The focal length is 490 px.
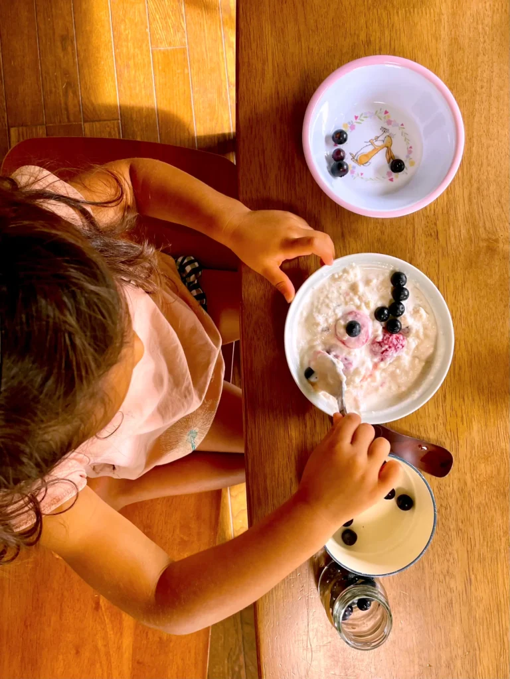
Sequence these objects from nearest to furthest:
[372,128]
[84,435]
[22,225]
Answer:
[22,225] → [84,435] → [372,128]

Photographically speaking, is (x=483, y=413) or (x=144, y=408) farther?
(x=144, y=408)

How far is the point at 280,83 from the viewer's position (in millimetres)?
625

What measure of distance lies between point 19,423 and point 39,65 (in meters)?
1.31

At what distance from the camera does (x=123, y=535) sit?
64cm

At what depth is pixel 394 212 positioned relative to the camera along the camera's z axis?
58cm

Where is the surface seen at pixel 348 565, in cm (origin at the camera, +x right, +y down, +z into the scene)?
(11, 26, 56)

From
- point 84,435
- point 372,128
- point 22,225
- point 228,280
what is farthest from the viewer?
point 228,280

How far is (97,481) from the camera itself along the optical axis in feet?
2.73

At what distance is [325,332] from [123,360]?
0.24 m

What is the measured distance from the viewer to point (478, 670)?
58 cm

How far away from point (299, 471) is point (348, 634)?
19 centimetres

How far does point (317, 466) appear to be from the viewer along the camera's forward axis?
56cm

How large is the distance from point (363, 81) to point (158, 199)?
1.04ft

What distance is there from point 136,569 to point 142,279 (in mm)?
377

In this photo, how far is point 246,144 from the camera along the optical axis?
0.62 meters

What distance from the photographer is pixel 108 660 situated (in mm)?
935

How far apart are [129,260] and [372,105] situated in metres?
0.38

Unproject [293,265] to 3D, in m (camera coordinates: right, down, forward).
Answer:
(0.05, -0.09, 0.61)

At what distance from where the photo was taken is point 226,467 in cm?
89

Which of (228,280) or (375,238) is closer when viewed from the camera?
(375,238)

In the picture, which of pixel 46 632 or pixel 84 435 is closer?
pixel 84 435

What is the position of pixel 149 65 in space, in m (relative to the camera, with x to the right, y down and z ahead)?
(-0.29, -0.75, 1.35)
